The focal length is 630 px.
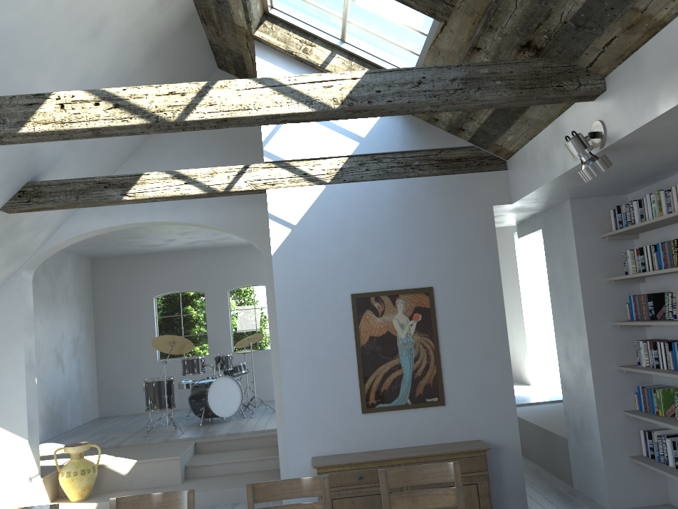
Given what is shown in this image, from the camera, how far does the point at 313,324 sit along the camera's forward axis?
5559 mm

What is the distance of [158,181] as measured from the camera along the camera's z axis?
223 inches

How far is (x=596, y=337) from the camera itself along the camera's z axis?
18.5 ft

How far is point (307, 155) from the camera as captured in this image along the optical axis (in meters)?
5.72

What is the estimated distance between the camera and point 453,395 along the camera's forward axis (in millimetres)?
5540

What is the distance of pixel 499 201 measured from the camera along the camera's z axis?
5747mm

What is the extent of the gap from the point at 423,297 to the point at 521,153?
1.50 m

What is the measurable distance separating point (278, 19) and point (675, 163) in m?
3.53

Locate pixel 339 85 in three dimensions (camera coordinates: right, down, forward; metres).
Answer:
(0.00, -1.00, 3.77)

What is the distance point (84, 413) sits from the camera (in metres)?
10.9

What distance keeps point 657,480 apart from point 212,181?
4756mm

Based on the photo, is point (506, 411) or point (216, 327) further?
point (216, 327)

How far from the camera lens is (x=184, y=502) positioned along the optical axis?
3.47 meters

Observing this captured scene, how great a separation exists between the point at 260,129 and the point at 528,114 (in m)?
3.26

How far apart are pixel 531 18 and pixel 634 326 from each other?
3167 millimetres

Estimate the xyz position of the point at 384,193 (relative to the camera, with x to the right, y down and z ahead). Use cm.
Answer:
(41, -55, 571)

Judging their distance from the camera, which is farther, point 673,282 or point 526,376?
point 526,376

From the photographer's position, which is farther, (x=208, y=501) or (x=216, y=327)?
(x=216, y=327)

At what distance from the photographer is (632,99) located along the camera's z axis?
355cm

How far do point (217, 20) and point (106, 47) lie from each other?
114 centimetres

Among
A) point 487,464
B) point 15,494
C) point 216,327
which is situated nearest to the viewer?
point 487,464

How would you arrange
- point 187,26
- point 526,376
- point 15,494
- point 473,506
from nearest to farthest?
1. point 473,506
2. point 187,26
3. point 15,494
4. point 526,376

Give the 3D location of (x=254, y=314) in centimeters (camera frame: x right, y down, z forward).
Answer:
(-161, 114, 1203)
